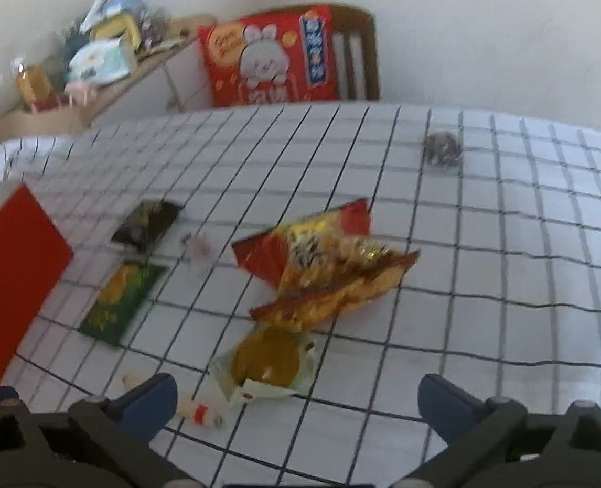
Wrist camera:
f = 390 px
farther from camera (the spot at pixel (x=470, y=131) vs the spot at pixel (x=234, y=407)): the spot at pixel (x=470, y=131)
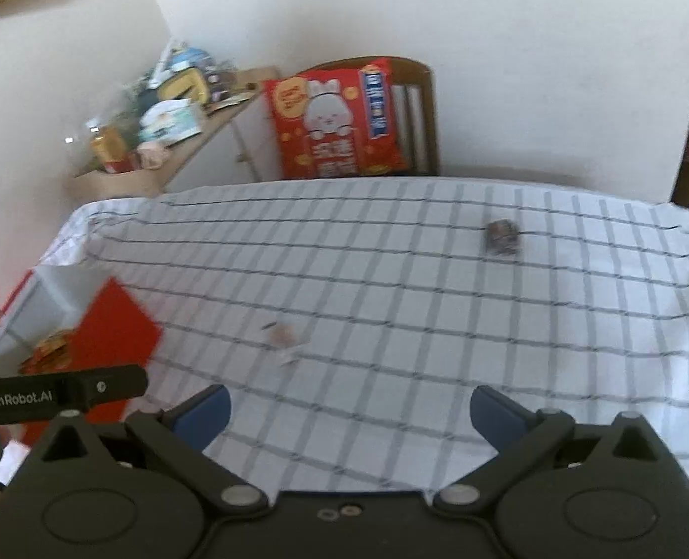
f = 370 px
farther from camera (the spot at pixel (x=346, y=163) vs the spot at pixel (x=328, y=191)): the spot at pixel (x=346, y=163)
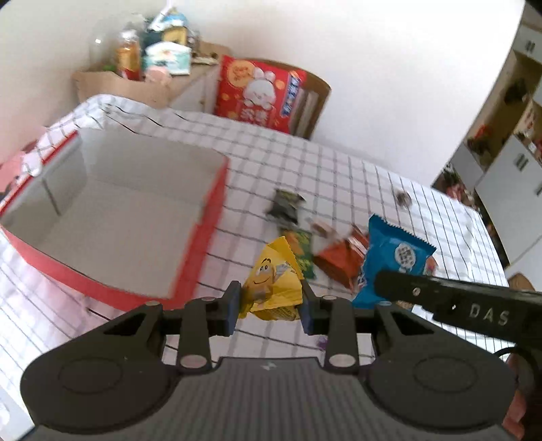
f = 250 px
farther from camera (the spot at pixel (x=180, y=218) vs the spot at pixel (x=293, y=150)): the spot at pixel (x=293, y=150)
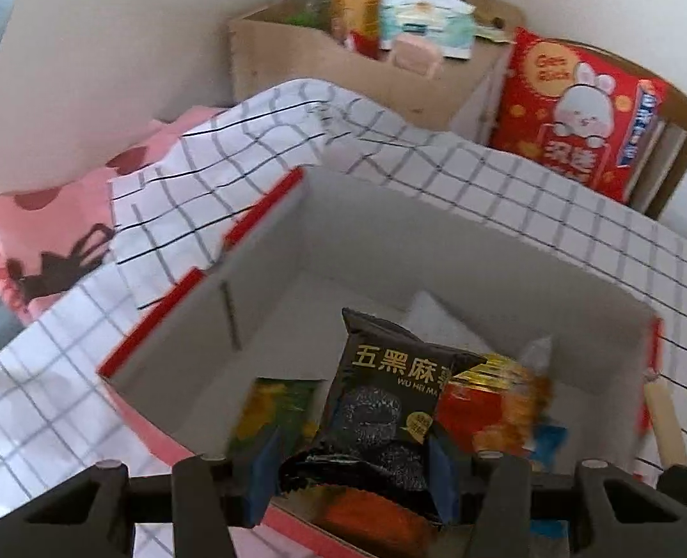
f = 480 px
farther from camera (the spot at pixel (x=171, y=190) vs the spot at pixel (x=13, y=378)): the spot at pixel (x=171, y=190)
